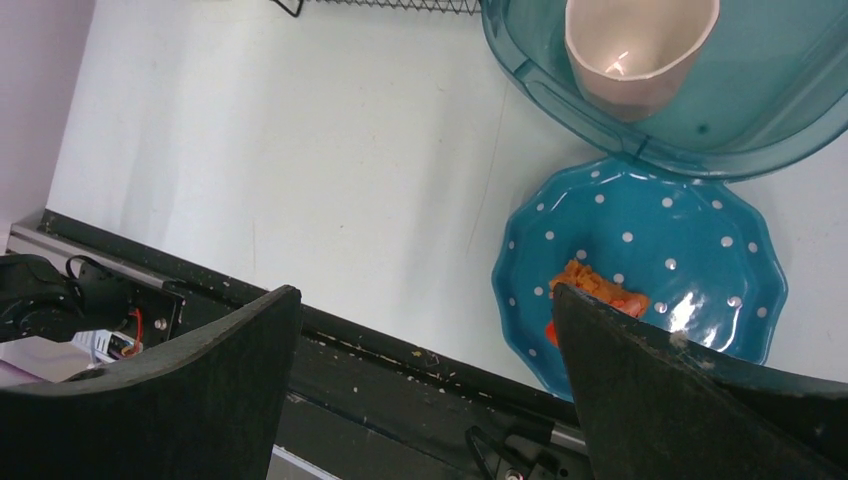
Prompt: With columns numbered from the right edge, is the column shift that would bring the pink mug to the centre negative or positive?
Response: positive

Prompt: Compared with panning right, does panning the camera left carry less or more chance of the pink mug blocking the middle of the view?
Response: less

